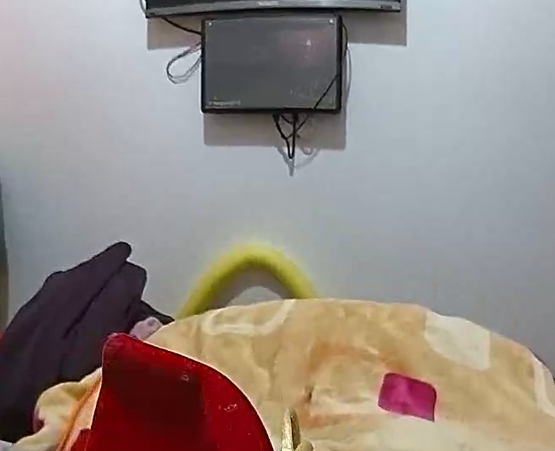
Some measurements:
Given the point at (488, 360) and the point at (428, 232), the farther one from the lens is the point at (428, 232).
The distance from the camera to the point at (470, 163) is 146 cm.
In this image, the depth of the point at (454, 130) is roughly 145 cm.
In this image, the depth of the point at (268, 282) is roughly 160 cm.
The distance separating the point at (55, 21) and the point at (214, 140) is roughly 71 cm.
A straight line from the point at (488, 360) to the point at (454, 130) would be 87 cm long.
